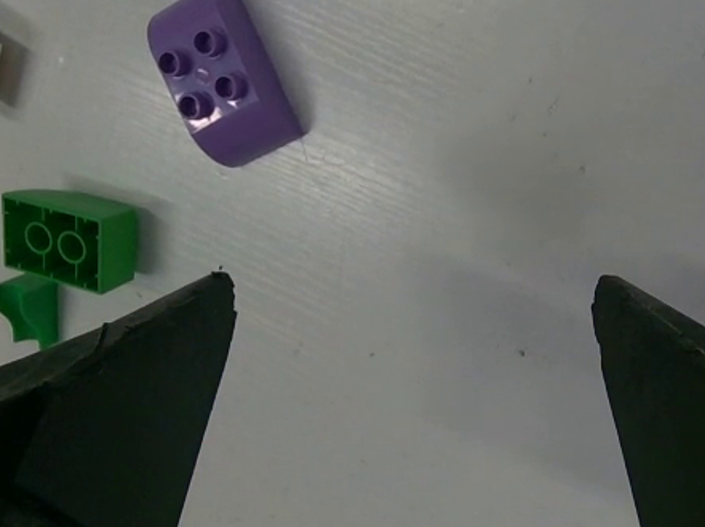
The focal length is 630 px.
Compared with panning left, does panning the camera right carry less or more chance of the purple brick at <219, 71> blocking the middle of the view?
Less
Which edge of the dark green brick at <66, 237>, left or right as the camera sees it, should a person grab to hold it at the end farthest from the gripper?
Left
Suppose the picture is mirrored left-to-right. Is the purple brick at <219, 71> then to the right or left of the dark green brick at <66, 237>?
Left
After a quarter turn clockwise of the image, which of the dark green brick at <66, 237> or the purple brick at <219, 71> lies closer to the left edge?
The dark green brick
